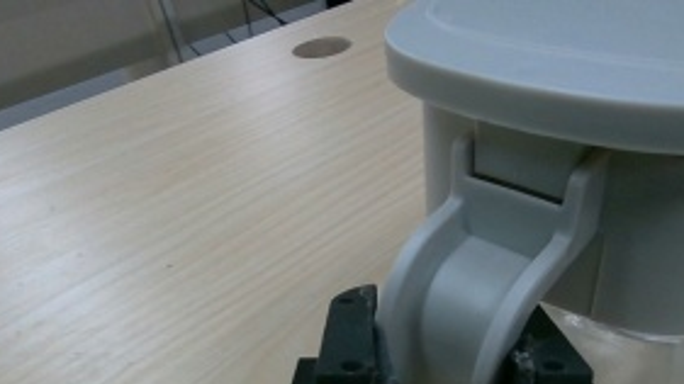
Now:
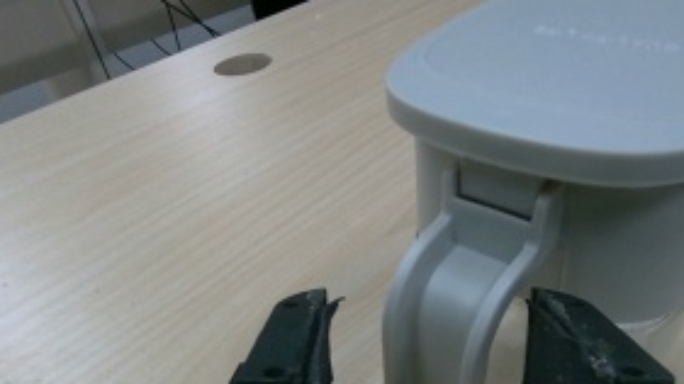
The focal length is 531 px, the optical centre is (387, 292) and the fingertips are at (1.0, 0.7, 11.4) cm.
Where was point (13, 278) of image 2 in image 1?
[88, 248]
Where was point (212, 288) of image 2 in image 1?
[288, 269]
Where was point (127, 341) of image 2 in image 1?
[198, 319]
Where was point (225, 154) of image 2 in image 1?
[302, 134]
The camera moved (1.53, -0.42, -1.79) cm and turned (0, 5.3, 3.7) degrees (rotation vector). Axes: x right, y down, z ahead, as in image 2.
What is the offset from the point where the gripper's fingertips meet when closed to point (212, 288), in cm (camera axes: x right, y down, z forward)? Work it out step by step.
In image 1: (288, 269)
Lens distortion: small
With the camera's turn undone = (288, 269) rotated by (0, -5.3, -3.7) degrees = (235, 277)
Disparity in x = 235 - 212 = 23 px
Pixels from centre = 235 - 387 = -152 px
Depth = (focal length * move right - pixels from centre * move ahead) / disparity = (531 * 1.53 - (-152) * (-1.79)) / 23 = (812.43 - 272.08) / 23 = 540.35 / 23 = 23.5 cm
Right of the camera = (x - centre x) * depth / focal length = (212 - 387) * 23.5 / 531 = -7.7 cm
Down from the camera = (y - centre y) * depth / focal length = (288 - 292) * 23.5 / 531 = -0.2 cm
From the fingertips = (right, down, depth) - fingertips = (-7.7, -0.2, 23.5) - (1.0, 0.7, 11.4) = (-8.7, -0.9, 12.1) cm
If I closed now, would that point be between the fingertips? no
